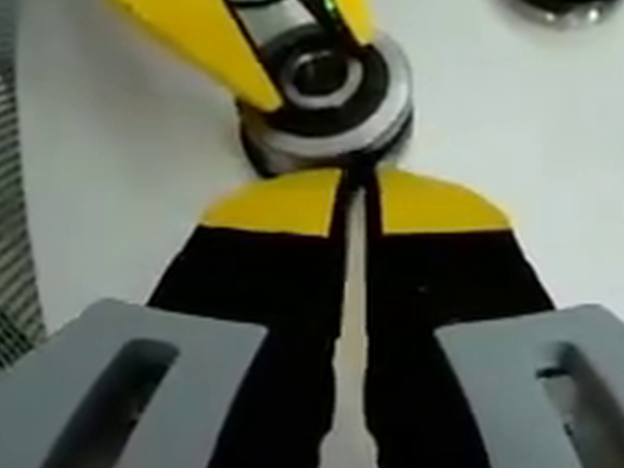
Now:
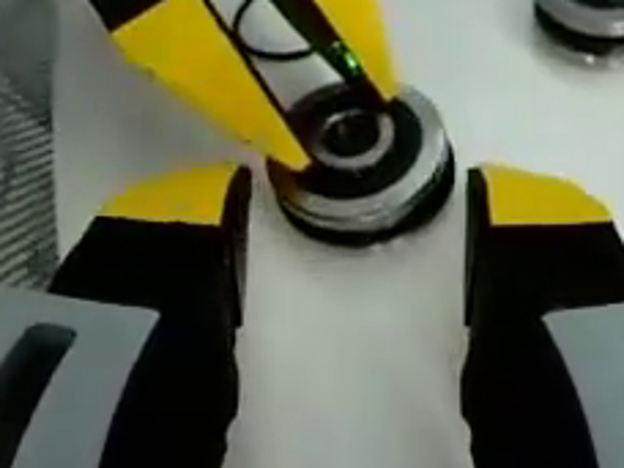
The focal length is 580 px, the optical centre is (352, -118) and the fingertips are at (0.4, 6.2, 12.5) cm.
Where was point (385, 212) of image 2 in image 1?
[348, 152]
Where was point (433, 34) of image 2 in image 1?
out of view
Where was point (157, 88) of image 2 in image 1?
[134, 25]
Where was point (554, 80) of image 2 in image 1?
[513, 35]
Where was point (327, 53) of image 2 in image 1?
out of view
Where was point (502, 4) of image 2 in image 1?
out of view
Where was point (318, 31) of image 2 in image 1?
out of view
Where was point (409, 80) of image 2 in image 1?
[381, 26]
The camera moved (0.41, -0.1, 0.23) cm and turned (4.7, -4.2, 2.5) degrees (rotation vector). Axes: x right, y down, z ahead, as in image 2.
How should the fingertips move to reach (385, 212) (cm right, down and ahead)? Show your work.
Same point in image 1: (348, 152)
Lens distortion: too large to triangulate
Depth by eye: about 10.7 cm
Right of the camera: about 0.7 cm
Down from the camera: about 6.9 cm
Offset = (right, down, depth) - fingertips = (0.7, 6.9, 10.7) - (0.4, 6.2, 12.5) = (0.3, 0.7, -1.8) cm
If I closed now, would that point be between the fingertips? yes
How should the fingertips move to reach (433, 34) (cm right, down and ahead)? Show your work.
Same point in image 1: out of view, so can't triangulate
Depth by eye: about 17.4 cm
Right of the camera: about 2.5 cm
Down from the camera: about 4.7 cm
Offset = (right, down, depth) - fingertips = (2.5, 4.7, 17.4) - (0.4, 6.2, 12.5) = (2.1, -1.5, 4.9) cm
If I closed now, would that point be between the fingertips? no
